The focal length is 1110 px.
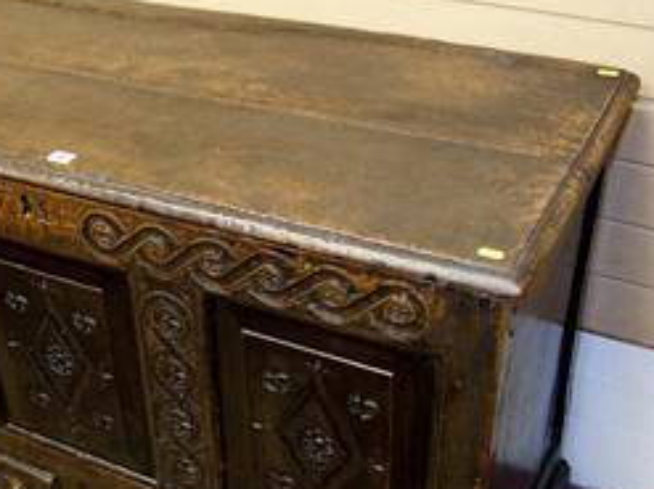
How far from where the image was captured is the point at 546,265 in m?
1.75

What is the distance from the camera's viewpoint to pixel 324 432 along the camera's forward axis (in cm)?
191

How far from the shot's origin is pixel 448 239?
1662mm

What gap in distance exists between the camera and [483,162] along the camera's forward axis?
186 centimetres

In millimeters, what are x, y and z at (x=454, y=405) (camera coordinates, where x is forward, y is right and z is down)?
(1746, 196, 251)

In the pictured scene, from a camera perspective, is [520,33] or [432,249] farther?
[520,33]

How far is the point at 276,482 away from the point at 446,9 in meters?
0.99

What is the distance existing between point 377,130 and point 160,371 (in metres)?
0.57

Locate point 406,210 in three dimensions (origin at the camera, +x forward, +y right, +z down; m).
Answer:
(1.73, 0.12, -0.05)

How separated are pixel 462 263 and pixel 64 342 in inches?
33.2

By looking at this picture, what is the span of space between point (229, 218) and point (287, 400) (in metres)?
0.37

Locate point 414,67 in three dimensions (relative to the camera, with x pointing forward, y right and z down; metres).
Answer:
(2.16, 0.16, -0.33)

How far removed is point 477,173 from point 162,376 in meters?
0.66

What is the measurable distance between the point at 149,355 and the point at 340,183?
479 mm

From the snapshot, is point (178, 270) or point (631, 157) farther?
point (631, 157)

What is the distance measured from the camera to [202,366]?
1.92 metres

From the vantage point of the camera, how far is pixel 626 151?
7.65 ft

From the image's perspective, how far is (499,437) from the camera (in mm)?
1866

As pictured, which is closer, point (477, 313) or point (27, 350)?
point (477, 313)

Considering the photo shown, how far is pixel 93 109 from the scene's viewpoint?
2024 mm

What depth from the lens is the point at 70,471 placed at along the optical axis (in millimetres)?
2317
